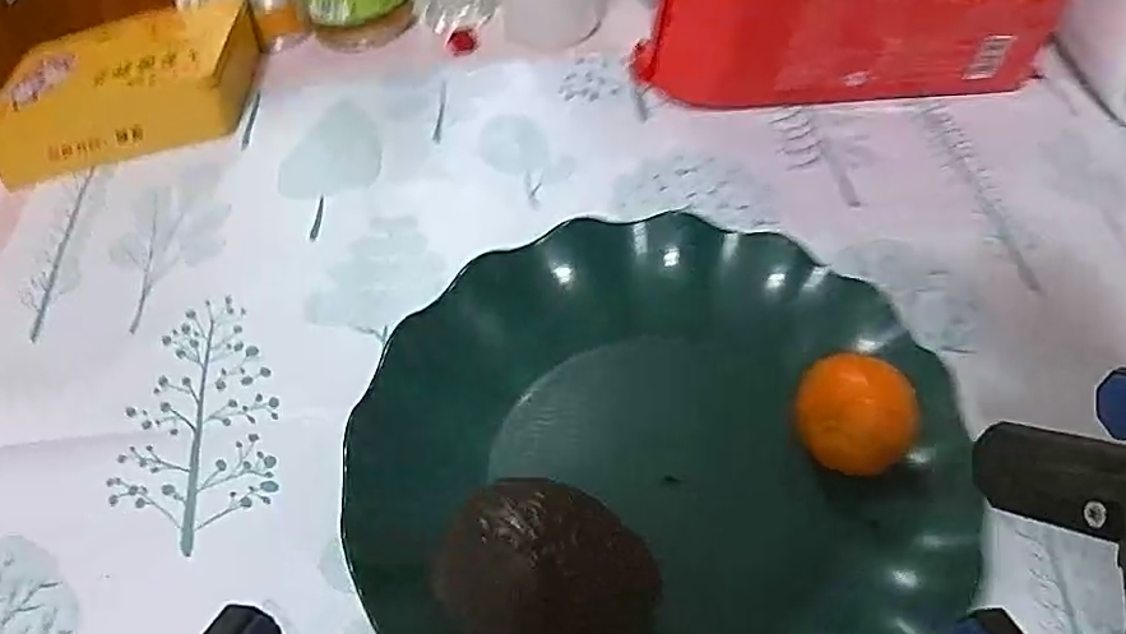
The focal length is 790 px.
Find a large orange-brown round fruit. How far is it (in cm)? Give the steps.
Location: (853, 406)
Opposite edges: (857, 353), (857, 475)
Apparent size = 475 - 353 = 122 px
True size ~ 4.5 cm
Depth = focal length * true size / apparent size = 790 * 4.5 / 122 = 29.1 cm
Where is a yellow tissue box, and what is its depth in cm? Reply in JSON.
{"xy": [146, 83], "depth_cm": 36.9}
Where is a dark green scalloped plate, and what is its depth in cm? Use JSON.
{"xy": [634, 365], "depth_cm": 32.3}
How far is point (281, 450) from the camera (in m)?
0.302
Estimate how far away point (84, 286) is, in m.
0.348
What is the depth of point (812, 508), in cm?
29.0
